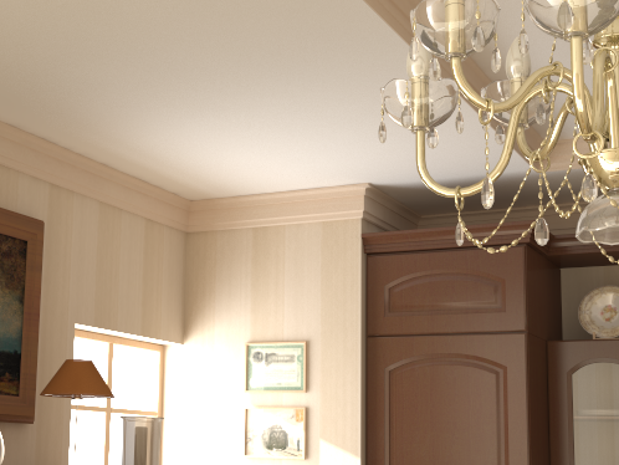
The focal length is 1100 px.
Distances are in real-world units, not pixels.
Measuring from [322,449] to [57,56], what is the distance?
1962mm

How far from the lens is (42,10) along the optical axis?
262cm

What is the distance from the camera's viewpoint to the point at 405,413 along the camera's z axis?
4.14 meters

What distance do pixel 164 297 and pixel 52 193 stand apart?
0.81m

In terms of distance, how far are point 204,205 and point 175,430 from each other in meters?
0.94

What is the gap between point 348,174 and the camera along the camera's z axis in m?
4.17

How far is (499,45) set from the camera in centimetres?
316

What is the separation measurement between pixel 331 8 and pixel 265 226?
193cm

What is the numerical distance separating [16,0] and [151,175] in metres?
1.66

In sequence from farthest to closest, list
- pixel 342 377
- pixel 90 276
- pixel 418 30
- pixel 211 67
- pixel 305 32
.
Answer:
1. pixel 342 377
2. pixel 90 276
3. pixel 211 67
4. pixel 305 32
5. pixel 418 30

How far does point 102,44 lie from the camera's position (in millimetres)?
2840

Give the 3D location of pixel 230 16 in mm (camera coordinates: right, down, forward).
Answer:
(-192, -521, 2675)

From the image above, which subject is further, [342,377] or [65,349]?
[342,377]

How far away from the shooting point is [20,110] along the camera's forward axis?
338 centimetres

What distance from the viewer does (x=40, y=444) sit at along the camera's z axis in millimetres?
3619

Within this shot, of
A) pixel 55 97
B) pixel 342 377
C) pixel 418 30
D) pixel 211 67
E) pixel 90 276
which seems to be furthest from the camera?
pixel 342 377

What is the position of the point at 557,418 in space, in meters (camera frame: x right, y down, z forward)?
(0.92, 0.69, 4.21)

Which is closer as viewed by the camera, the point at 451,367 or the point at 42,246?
the point at 42,246

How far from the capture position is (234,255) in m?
4.52

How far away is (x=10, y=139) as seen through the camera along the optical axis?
11.7 ft

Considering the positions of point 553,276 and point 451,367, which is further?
point 553,276

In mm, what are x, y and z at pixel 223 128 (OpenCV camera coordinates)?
(-281, -337, 3582)

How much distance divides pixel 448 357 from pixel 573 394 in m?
0.50
